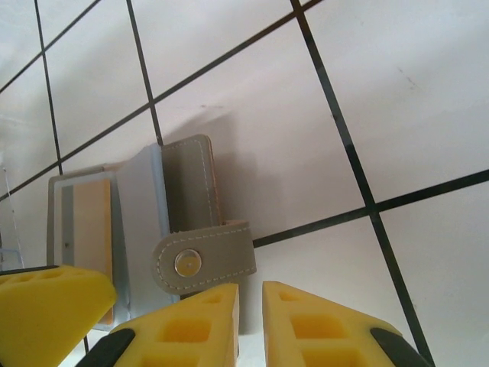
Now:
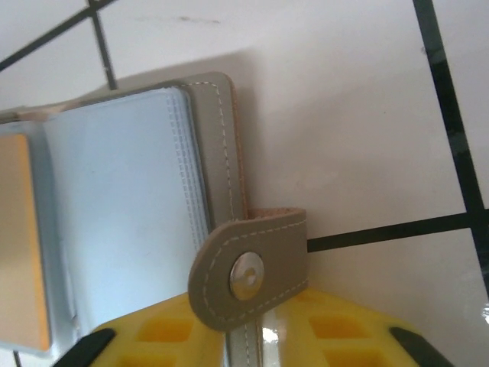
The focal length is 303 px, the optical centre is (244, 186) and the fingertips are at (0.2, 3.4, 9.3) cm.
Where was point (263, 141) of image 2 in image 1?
[241, 173]
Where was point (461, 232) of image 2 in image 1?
[364, 218]
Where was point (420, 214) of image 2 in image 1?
[338, 211]
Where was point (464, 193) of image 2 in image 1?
[363, 195]
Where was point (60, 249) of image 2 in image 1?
[125, 254]
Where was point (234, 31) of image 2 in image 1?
[229, 111]
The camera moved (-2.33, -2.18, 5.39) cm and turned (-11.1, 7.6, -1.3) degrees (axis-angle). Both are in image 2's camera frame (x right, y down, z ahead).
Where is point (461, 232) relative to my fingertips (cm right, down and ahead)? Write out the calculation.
In image 1: (364, 218)
Lens distortion: small
Without the rotation = (364, 218) rotated by (11.1, -7.6, 1.3) degrees = (319, 161)
Parallax in x = 319 - 461 = -142 px
Pixels from centre = 319 - 244 = 75 px
Depth = (focal length × move right - pixels from centre × move ahead) / parallax = (303 × (-2.33) - 75 × 5.39) / (-142) = (-705.99 - 404.25) / (-142) = -1110.24 / (-142) = 7.8 cm
Right of the camera = (x - centre x) × depth / focal length = (461 - 244) × 7.8 / 303 = 5.6 cm
Down from the camera = (y - centre y) × depth / focal length = (232 - 186) × 7.8 / 303 = 1.2 cm
Offset = (right, down, depth) - fingertips = (5.6, 1.2, 7.8) - (0.2, 3.4, 9.3) = (5.4, -2.2, -1.5) cm
Between the fingers? no
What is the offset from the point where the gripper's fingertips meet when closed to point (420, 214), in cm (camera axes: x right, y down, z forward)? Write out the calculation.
In image 1: (338, 211)
Lens distortion: small
Without the rotation = (338, 211) rotated by (11.1, -7.6, 1.3) degrees = (296, 154)
Parallax in x = 296 - 420 = -124 px
Pixels from centre = 296 - 244 = 52 px
Depth = (focal length × move right - pixels from centre × move ahead) / parallax = (303 × (-2.33) - 52 × 5.39) / (-124) = (-705.99 - 280.28) / (-124) = -986.27 / (-124) = 8.0 cm
Right of the camera = (x - centre x) × depth / focal length = (420 - 244) × 8.0 / 303 = 4.6 cm
Down from the camera = (y - centre y) × depth / focal length = (214 - 186) × 8.0 / 303 = 0.7 cm
Offset = (right, down, depth) - fingertips = (4.6, 0.7, 8.0) - (0.2, 3.4, 9.3) = (4.4, -2.7, -1.3) cm
Between the fingers? no
